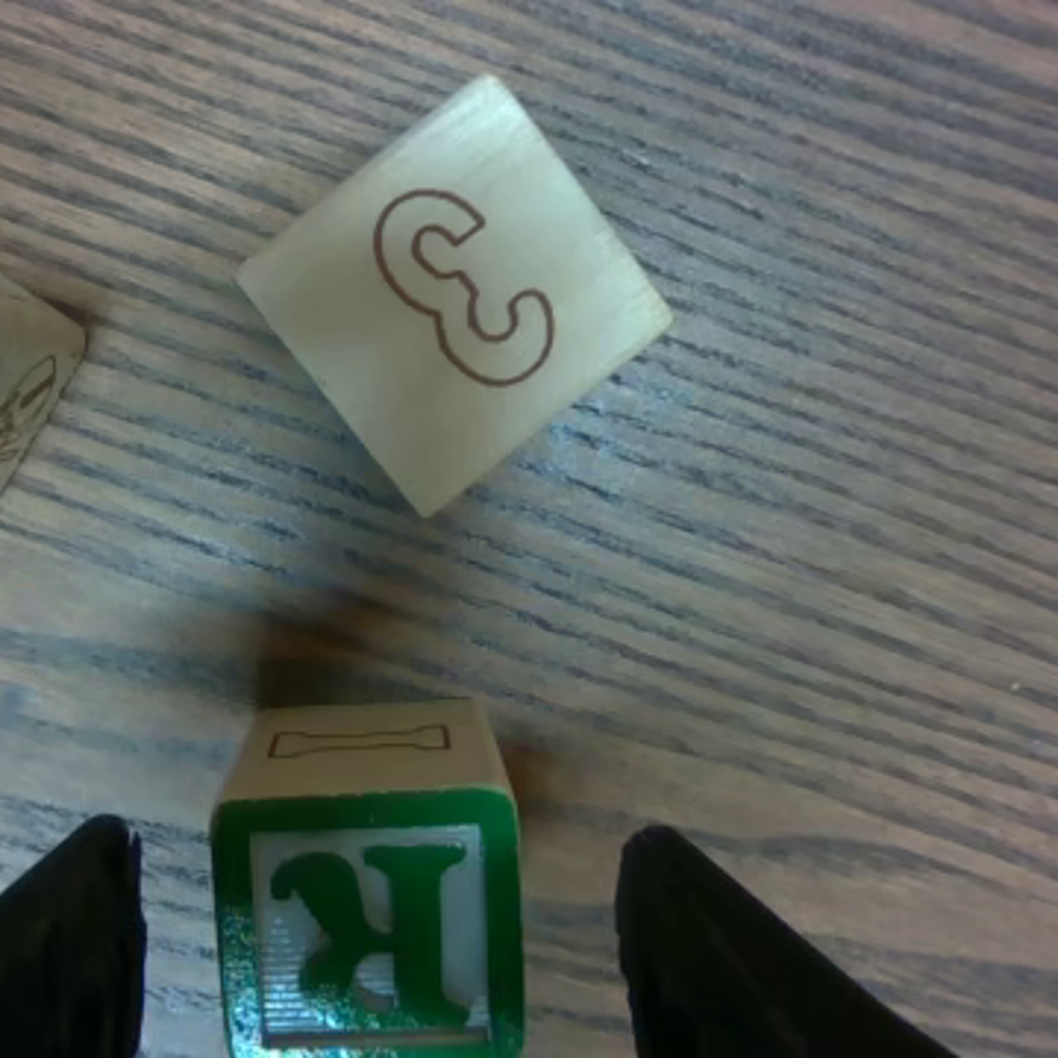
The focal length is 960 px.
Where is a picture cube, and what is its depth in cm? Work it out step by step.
Position in the image: (362, 833)
Edges: (216, 886), (519, 877)
Size in the image = √((519 - 216)² + (886 - 877)²) = 303 px
Actual size ≈ 2.8 cm
Depth = focal length × actual size / size in the image = 960 × 2.8 / 303 = 8.9 cm
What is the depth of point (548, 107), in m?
0.115
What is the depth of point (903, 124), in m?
0.116
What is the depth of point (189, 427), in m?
0.118
